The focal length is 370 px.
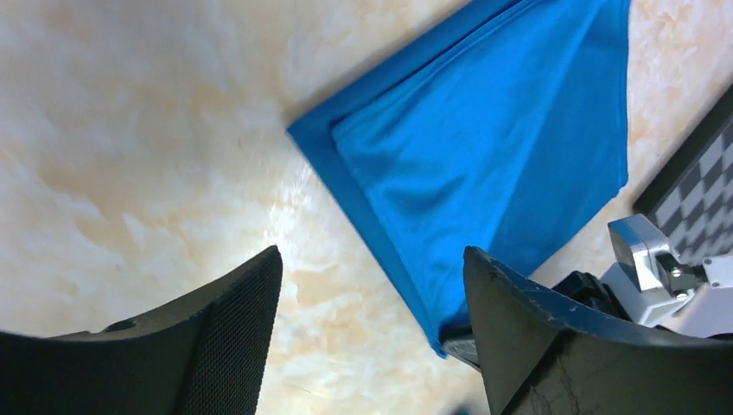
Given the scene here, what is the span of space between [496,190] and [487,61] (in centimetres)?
9.0

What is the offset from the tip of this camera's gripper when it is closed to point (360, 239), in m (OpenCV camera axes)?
(-0.008, 0.001, 0.084)

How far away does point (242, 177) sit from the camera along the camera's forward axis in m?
0.182

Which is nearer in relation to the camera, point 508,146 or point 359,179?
point 359,179

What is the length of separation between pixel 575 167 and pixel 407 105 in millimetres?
180

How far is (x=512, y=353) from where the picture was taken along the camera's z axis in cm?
9.6

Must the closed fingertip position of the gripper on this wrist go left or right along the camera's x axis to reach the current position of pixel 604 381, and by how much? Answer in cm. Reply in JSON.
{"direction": "right", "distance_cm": 3.6}

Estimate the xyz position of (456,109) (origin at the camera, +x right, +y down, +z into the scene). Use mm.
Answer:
(50, -59, 224)

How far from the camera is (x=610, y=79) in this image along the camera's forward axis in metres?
0.283

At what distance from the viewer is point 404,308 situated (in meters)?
0.280

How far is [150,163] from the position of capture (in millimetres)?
160

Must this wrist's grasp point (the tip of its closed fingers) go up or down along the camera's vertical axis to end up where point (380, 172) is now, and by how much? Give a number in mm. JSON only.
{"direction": "up", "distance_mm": 40}

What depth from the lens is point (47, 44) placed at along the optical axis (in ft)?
0.426

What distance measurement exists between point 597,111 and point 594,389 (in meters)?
0.291

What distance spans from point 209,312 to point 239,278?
0.86 inches

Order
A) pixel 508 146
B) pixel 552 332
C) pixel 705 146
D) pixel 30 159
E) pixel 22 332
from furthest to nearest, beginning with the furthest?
pixel 705 146
pixel 508 146
pixel 22 332
pixel 30 159
pixel 552 332

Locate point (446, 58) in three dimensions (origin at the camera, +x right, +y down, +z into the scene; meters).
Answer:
(0.041, -0.083, 0.206)

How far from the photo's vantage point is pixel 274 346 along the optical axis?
23.3cm

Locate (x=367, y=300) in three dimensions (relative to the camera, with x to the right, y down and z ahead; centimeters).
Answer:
(-0.3, 6.4, 25.8)

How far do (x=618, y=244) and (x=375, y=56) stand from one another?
0.217m

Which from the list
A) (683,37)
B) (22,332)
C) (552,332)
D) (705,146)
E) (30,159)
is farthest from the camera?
(705,146)

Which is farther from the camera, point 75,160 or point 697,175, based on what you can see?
point 697,175

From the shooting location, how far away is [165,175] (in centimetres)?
16.5

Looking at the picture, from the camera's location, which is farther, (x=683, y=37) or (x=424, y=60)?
(x=683, y=37)

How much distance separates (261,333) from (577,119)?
0.277m

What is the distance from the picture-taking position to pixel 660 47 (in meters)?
0.309

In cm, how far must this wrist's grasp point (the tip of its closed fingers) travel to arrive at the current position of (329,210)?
7.2
